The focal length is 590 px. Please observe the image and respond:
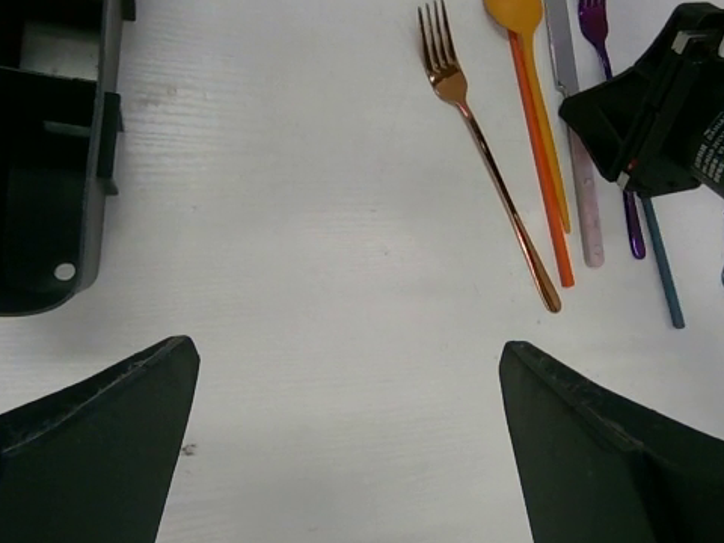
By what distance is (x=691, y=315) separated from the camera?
43.6 cm

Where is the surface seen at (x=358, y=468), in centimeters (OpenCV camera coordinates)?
(-0.2, 11.7, 34.8)

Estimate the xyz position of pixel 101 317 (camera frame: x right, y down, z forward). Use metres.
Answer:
(-0.133, 0.024, 0.302)

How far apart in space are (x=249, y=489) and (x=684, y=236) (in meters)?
0.354

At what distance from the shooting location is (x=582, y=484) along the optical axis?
9.3 cm

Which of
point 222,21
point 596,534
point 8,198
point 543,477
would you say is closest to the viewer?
point 596,534

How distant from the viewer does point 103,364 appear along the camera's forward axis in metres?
0.302

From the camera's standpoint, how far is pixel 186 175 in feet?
1.037

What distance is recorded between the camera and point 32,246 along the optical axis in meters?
0.287

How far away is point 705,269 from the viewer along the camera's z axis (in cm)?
44.1

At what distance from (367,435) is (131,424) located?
25.2 cm

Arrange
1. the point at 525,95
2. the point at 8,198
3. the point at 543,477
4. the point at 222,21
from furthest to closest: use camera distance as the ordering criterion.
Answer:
1. the point at 525,95
2. the point at 222,21
3. the point at 8,198
4. the point at 543,477

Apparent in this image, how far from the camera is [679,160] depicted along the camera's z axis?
12.03 inches

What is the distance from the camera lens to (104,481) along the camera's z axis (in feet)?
0.329

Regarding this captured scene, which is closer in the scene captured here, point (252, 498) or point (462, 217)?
point (252, 498)

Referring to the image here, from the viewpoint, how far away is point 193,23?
1.043 ft

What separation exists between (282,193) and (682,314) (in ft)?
1.016

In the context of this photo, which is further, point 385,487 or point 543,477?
point 385,487

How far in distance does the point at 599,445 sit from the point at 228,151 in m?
0.276

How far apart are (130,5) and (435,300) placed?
0.755 ft

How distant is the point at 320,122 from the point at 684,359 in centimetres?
31.9

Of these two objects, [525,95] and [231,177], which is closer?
[231,177]

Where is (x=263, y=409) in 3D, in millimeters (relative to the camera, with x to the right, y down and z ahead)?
(-55, 77, 329)
